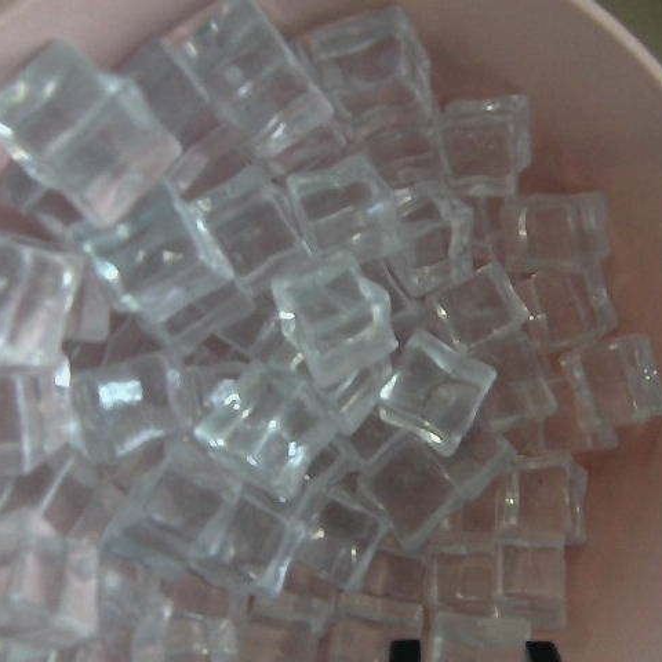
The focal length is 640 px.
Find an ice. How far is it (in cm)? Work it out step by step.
Position in the image: (77, 124)
Opposite edges: (34, 176), (128, 82)
Span in pixels = √((128 − 34)² + (176 − 82)²) = 133 px
Physical span ≈ 2.5 cm
Depth = focal length × physical span / span in pixels = 640 × 2.5 / 133 = 12.0 cm
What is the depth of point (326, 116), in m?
0.15
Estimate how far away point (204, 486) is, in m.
0.15
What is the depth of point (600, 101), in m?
0.16
